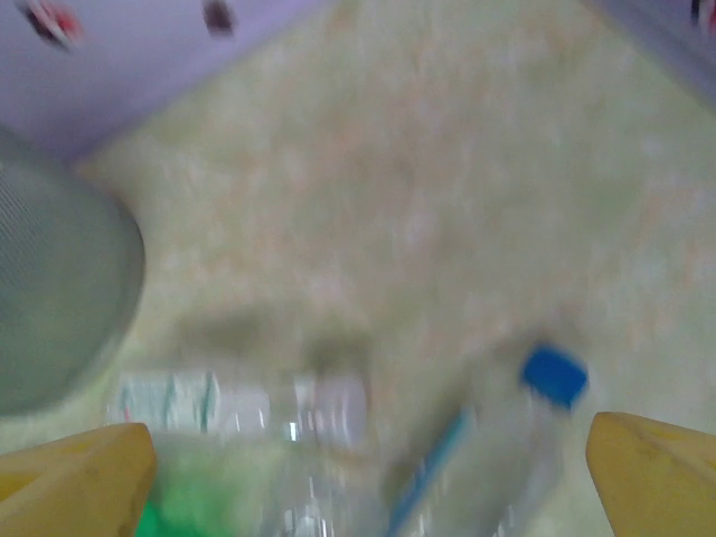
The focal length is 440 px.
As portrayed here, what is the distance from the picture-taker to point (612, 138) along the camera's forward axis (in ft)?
0.946

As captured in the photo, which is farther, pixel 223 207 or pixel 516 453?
pixel 223 207

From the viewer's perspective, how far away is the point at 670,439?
7.6cm

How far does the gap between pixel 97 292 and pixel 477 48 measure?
13.90 inches

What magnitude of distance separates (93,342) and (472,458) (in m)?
0.284

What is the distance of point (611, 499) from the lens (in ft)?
0.279

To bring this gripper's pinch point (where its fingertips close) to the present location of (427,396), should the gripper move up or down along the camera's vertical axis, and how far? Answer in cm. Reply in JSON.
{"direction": "down", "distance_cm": 4.2}

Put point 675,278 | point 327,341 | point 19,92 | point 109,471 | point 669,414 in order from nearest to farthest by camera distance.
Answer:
point 109,471 < point 669,414 < point 675,278 < point 327,341 < point 19,92

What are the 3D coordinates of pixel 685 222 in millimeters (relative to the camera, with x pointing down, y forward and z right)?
(-28, 257, 193)

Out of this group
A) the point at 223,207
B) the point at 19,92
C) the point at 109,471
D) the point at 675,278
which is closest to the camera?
the point at 109,471

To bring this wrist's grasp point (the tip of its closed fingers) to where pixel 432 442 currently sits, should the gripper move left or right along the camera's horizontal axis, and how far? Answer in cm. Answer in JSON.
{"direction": "right", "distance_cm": 4.1}

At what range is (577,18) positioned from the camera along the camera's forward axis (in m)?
0.329

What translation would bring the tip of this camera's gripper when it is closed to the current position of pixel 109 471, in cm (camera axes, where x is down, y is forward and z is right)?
(0.1, -1.3, -4.8)

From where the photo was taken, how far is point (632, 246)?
0.261 m

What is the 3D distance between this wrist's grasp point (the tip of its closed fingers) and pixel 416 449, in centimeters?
18.5

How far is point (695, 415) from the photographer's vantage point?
223 mm

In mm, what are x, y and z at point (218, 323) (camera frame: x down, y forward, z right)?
(42, 336, -110)

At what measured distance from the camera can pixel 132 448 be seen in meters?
0.087

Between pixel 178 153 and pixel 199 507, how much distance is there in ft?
1.010

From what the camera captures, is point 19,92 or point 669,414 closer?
point 669,414

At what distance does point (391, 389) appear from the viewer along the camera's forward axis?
0.278 meters

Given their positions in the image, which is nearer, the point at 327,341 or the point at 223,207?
the point at 327,341

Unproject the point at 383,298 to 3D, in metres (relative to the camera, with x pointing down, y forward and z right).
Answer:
(0.020, 0.301, 0.015)

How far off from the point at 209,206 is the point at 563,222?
0.930 feet

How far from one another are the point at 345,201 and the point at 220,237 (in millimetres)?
112

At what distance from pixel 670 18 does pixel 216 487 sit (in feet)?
1.597

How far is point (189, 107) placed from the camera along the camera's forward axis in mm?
437
